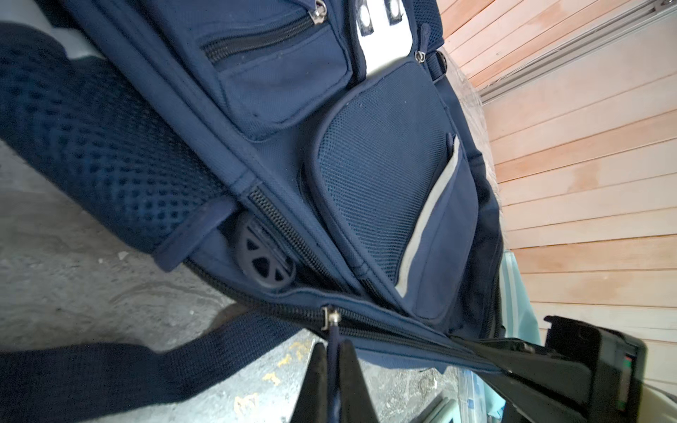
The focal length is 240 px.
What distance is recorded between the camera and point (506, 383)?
0.152 m

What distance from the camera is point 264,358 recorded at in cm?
14.7

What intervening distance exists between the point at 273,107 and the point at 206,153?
0.140ft

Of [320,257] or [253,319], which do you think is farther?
[253,319]

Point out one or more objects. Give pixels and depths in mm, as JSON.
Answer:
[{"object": "zip puller", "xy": [330, 317], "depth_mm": 105}]

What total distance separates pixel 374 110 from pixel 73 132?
157 millimetres

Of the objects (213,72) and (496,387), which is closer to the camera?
(213,72)

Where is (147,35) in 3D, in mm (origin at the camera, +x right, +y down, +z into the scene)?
(-63, -58, 81)

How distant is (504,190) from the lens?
71.2 cm

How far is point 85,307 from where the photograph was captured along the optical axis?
0.332 ft

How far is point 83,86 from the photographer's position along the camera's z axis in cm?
7.4

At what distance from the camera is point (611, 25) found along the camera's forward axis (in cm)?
54.9

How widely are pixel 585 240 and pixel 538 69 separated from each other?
0.439 meters

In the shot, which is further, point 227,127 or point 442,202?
point 442,202

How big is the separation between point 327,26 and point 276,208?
0.129 m

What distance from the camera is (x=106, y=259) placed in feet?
0.354

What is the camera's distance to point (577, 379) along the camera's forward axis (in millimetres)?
141

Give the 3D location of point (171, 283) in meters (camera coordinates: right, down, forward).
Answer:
(-0.083, 0.032, 0.123)
